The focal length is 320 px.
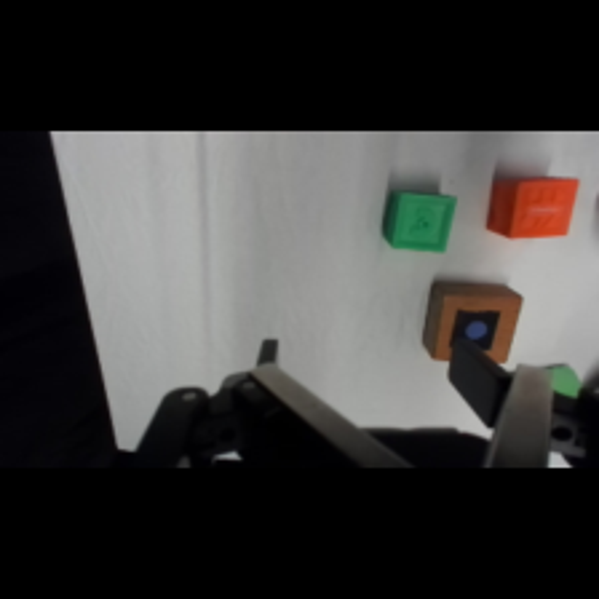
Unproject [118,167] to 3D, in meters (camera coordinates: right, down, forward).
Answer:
(-0.211, -0.159, 0.376)

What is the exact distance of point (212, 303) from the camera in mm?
427

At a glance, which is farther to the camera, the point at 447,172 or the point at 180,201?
the point at 180,201

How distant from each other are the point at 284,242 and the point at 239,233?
5.6 cm

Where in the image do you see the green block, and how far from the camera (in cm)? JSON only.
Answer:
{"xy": [421, 220], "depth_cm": 33.0}

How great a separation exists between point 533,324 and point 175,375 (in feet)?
1.596

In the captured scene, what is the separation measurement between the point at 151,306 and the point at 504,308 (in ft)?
1.428

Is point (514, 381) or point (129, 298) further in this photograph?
point (129, 298)

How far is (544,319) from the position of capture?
0.404 m

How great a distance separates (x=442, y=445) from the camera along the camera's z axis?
0.084 metres

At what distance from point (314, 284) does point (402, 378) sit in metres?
0.181

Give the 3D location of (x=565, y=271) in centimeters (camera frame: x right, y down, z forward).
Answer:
(31.3, -3.8, 38.2)

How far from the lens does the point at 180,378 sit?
1.547 ft

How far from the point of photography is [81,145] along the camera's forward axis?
1.215 ft

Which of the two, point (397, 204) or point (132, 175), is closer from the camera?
point (397, 204)

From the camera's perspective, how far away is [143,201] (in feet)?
1.273

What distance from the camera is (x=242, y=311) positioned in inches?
16.86

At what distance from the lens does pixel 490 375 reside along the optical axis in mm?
117
